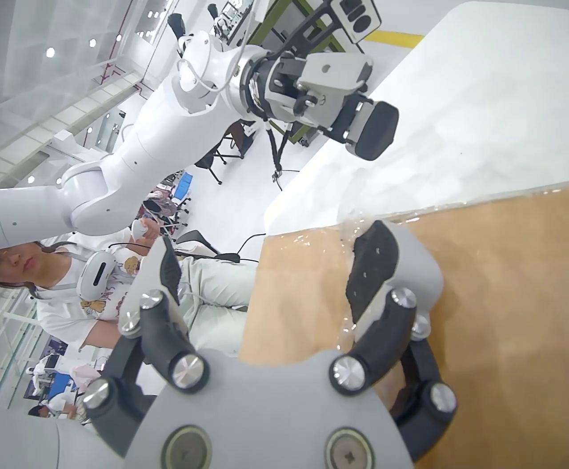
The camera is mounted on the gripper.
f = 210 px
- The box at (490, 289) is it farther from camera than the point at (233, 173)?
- No
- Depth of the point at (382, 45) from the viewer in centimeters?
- ~143.2 cm
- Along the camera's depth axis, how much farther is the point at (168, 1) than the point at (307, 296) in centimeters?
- ~421.8 cm
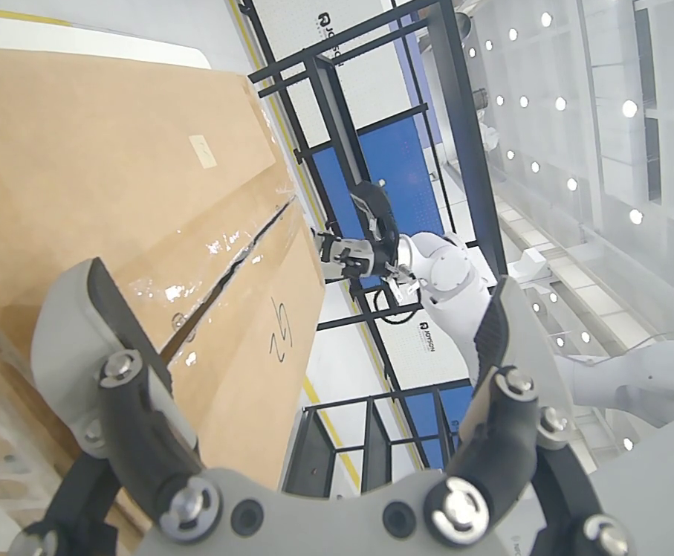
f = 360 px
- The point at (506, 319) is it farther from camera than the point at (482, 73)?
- No
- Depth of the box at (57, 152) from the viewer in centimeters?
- ~11.0 cm
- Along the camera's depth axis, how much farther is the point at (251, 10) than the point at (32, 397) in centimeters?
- ~255.9 cm
